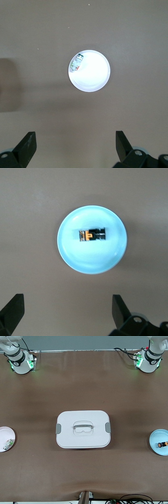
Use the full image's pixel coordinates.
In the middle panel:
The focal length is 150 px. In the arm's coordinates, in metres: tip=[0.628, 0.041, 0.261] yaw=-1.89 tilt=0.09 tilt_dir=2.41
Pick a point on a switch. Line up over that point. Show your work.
Switch: at (92, 234)
Going straight down, the gripper lands at: (77, 252)
Gap right in the picture ≈ 0.040 m
Gap up in the picture ≈ 0.053 m
Picture right, in the arm's axes = (cos(yaw), sin(yaw)) = (cos(-1.89), sin(-1.89)) = (-0.314, -0.949)
Picture up, in the arm's axes = (-sin(yaw), cos(yaw)) = (0.949, -0.314)
Move = gap right · picture right + gap up · picture up = 0.040 · (-0.314, -0.949) + 0.053 · (0.949, -0.314) = (0.038, -0.055) m
New position = tip + move = (0.628, 0.041) + (0.038, -0.055) = (0.666, -0.014) m
Distance to move = √(0.038² + (-0.055)²) = 0.067 m
Lined up before moving (within 0.02 m)? 0.067 ≥ 0.02, so no
